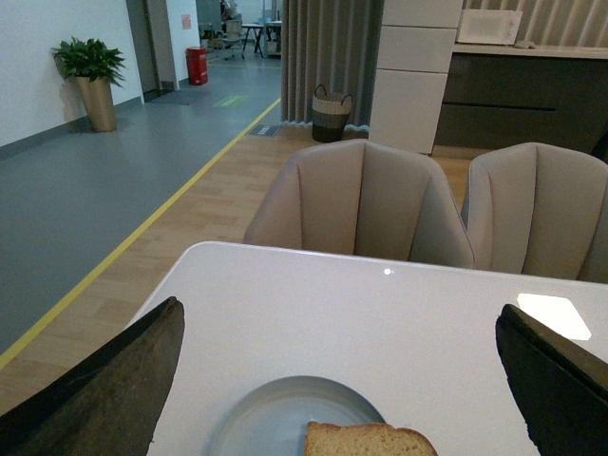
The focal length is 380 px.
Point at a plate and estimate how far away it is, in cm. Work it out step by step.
Pixel: (264, 425)
Edge pixels: (227, 416), (381, 416)
Span in the image = 381 - 227 = 154 px
Real span: about 18.3 cm
Depth = focal length * real span / span in the image = 380 * 18.3 / 154 = 45.2 cm
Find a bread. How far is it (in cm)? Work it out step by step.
Pixel: (376, 439)
Edge pixels: (305, 438), (427, 438)
Span in the image = 427 - 305 = 122 px
Real span: about 13.2 cm
Depth = focal length * real span / span in the image = 380 * 13.2 / 122 = 41.1 cm
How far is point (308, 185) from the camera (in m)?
0.807
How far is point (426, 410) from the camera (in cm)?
46.4
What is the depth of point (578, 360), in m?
0.075
